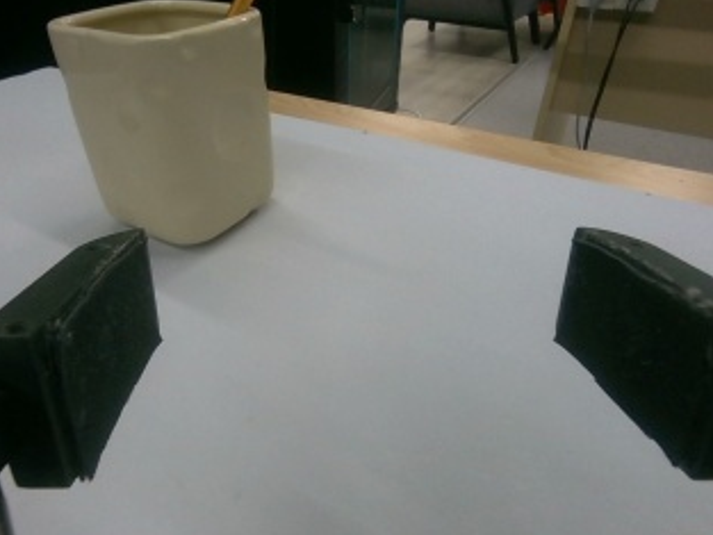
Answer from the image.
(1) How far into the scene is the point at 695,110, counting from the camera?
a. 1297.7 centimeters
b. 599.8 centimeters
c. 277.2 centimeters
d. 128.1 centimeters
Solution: d. 128.1 centimeters
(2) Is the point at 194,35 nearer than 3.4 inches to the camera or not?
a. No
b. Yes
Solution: a. No
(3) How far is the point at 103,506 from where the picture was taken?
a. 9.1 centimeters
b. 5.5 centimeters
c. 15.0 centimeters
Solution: c. 15.0 centimeters
